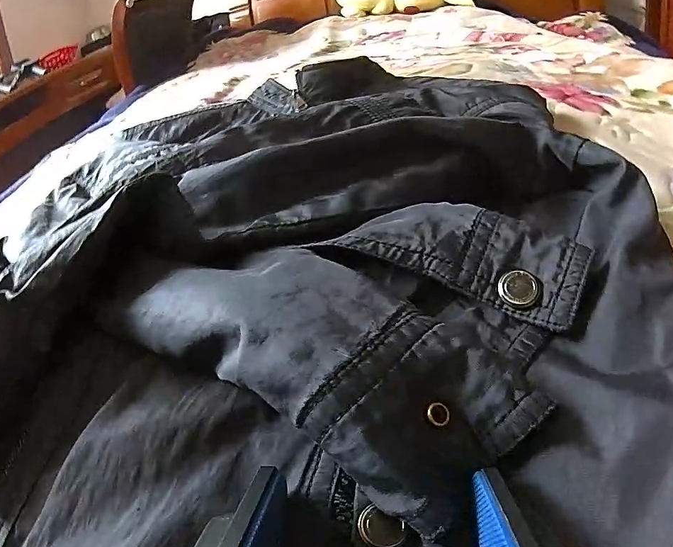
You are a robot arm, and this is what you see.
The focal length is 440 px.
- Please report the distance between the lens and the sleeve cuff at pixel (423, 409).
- 4.2 in
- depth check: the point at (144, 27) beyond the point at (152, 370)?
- yes
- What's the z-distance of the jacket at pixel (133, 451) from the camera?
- 4.9 in
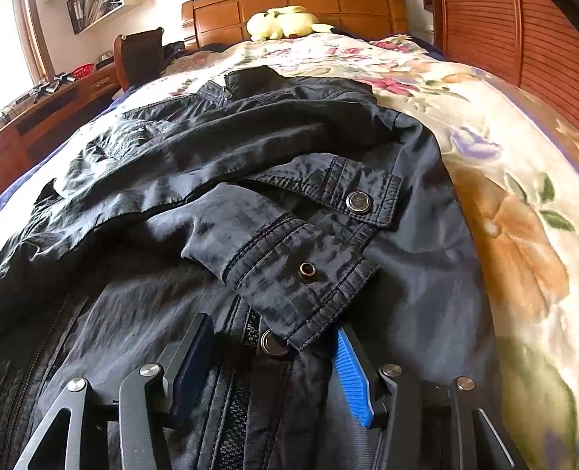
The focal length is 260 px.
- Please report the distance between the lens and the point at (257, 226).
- 5.0 in
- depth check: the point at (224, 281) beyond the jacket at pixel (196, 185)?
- no
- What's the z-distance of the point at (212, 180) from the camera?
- 6.5 in
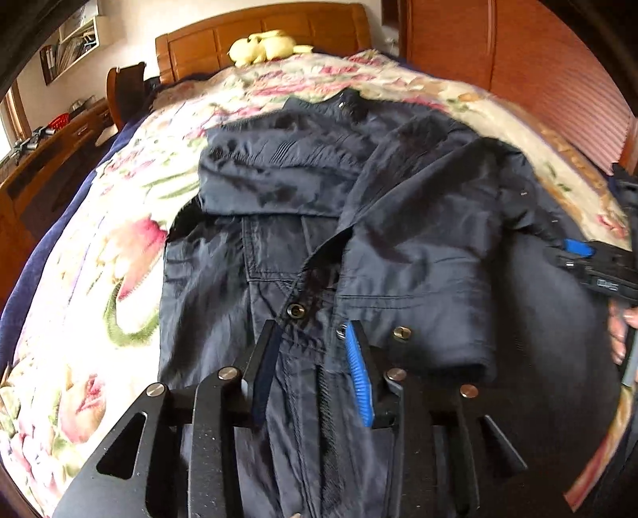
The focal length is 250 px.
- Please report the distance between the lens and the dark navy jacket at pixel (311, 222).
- 8.4 in
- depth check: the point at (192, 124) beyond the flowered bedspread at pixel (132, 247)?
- yes
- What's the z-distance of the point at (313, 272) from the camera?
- 6.9 in
